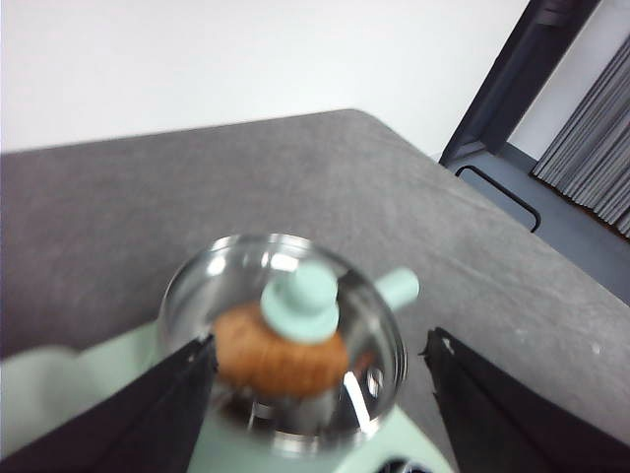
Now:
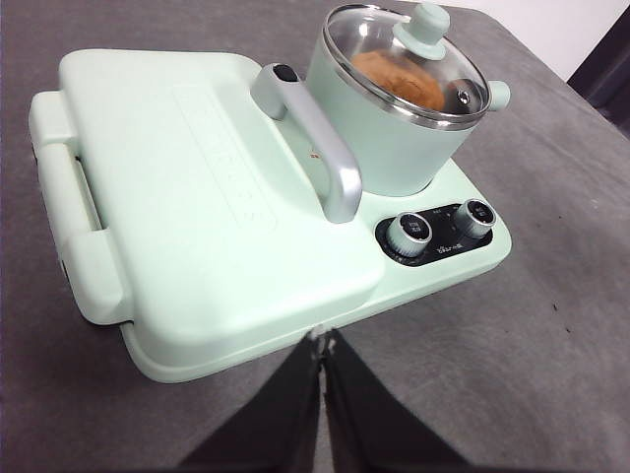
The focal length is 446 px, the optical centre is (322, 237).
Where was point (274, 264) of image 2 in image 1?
out of view
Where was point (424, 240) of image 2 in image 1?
out of view
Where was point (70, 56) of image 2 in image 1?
out of view
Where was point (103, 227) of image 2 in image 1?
out of view
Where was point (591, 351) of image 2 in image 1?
out of view
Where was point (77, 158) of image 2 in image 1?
out of view
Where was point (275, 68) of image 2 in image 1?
hidden
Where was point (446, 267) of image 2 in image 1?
out of view
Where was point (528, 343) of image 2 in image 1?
out of view
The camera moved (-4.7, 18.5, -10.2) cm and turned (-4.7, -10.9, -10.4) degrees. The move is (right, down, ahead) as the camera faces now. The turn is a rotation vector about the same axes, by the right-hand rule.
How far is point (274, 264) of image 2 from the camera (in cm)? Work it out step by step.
Same point in image 1: out of view, so can't triangulate
Estimated depth ≈ 27.5 cm
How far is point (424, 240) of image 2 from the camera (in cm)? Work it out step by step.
Same point in image 1: out of view, so can't triangulate
Estimated depth ≈ 35.3 cm
